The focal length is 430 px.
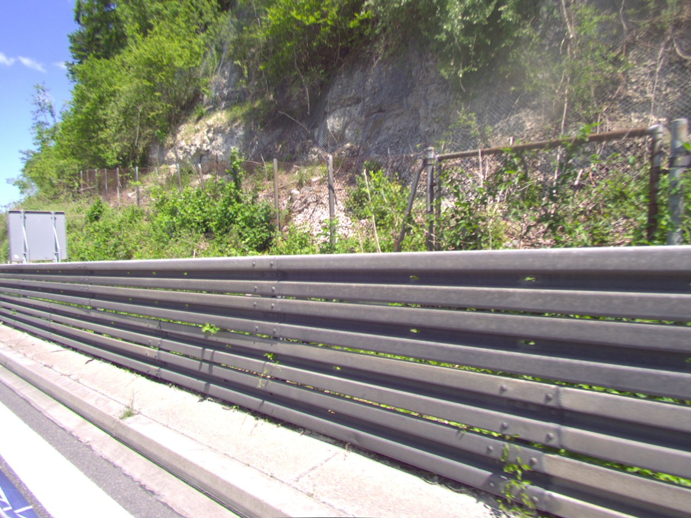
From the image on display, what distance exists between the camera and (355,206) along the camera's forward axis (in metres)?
9.78

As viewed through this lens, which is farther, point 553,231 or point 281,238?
point 281,238

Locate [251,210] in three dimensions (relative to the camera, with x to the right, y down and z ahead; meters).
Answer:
(-2.23, -1.11, 10.09)

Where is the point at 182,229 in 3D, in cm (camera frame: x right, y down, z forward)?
(-497, -87, 1290)

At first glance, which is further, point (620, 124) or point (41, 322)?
point (41, 322)

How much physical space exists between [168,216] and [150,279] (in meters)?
8.62

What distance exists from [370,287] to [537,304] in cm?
98

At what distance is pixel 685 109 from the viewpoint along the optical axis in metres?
2.84

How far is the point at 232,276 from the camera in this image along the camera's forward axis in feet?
12.0

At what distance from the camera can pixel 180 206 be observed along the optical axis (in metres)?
13.2

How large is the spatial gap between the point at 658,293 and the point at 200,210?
466 inches

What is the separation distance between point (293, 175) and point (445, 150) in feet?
35.5

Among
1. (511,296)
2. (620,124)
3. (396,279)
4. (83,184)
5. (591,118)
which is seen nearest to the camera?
(511,296)

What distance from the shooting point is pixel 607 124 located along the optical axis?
3.24 meters

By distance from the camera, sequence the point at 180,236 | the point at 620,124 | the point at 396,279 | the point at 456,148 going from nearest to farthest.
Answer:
the point at 396,279 < the point at 620,124 < the point at 456,148 < the point at 180,236

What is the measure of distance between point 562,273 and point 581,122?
189cm

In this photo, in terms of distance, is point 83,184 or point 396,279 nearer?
point 396,279

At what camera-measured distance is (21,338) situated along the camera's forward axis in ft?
25.9

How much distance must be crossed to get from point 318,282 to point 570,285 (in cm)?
158

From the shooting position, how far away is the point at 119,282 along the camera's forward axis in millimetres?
5130

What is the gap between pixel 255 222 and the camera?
965 centimetres

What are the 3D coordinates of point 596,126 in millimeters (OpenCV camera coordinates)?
(1890, -975, 3322)

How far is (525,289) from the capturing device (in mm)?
2161
